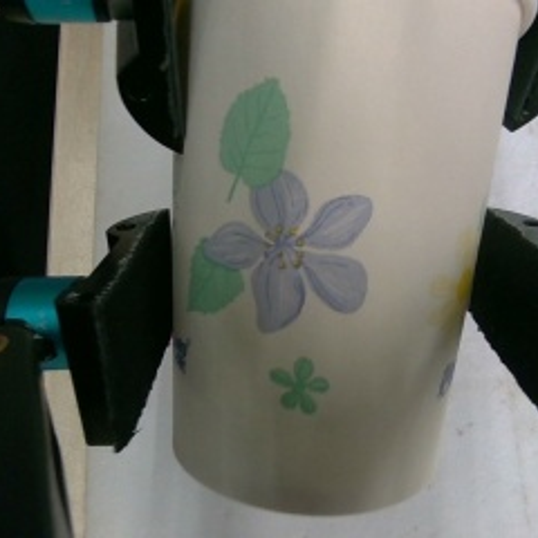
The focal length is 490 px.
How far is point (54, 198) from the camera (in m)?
0.16
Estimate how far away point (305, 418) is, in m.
0.07
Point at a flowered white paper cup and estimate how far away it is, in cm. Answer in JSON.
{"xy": [348, 90], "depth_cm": 5.7}
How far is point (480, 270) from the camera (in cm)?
8.9
